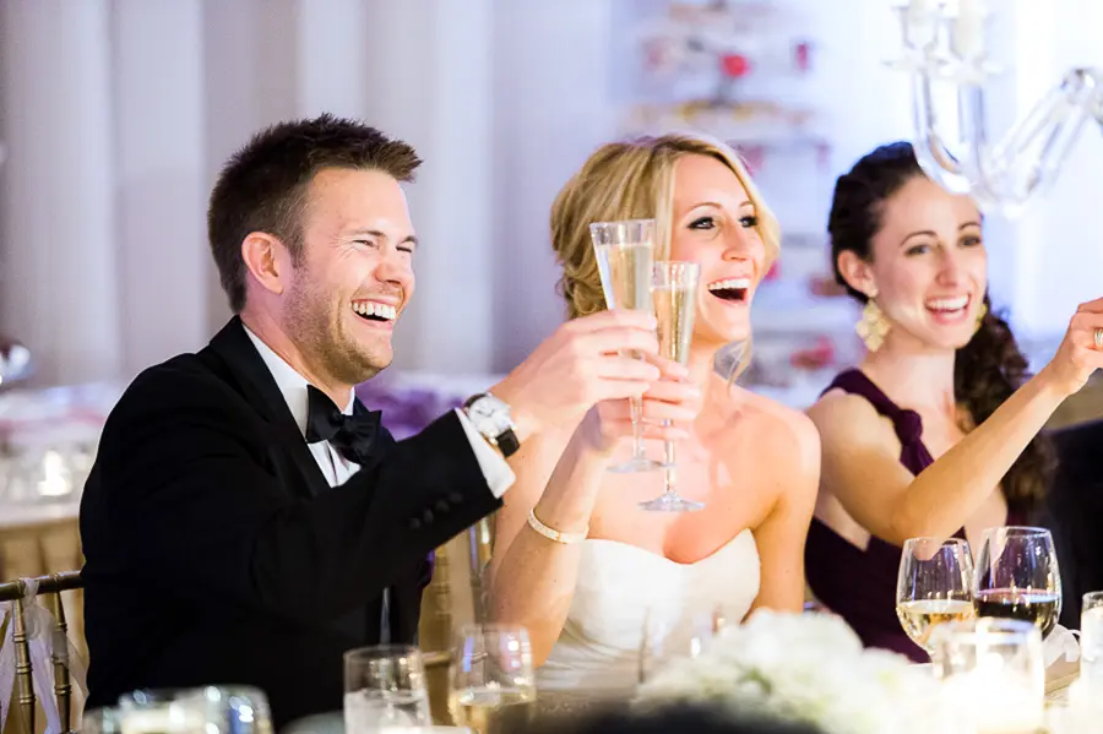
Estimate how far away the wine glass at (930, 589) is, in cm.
313.1
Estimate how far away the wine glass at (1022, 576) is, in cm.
312.6
